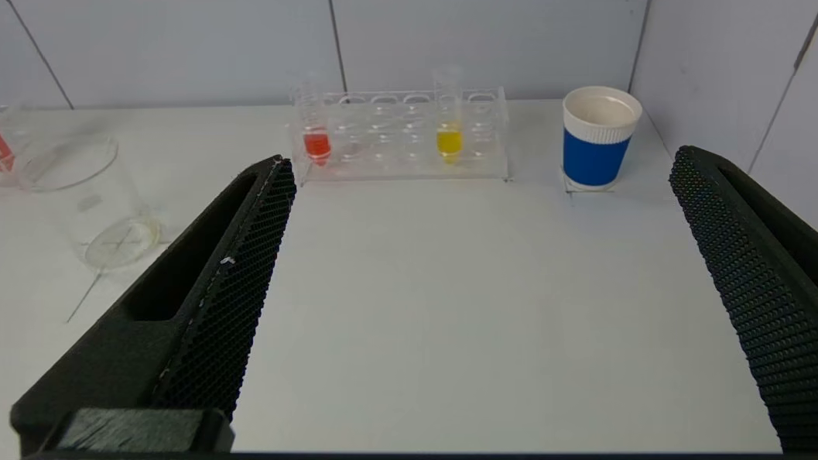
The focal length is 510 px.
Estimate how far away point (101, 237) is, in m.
0.456
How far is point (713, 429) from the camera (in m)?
0.350
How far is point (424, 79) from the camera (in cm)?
69.3
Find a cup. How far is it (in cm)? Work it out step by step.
Position in the image: (604, 110)
Opposite edges: (602, 87), (602, 189)
Size in the image = 189 − 87 = 102 px
Actual size ≈ 10.7 cm
Depth = focal length × actual size / size in the image = 510 × 10.7 / 102 = 53.5 cm
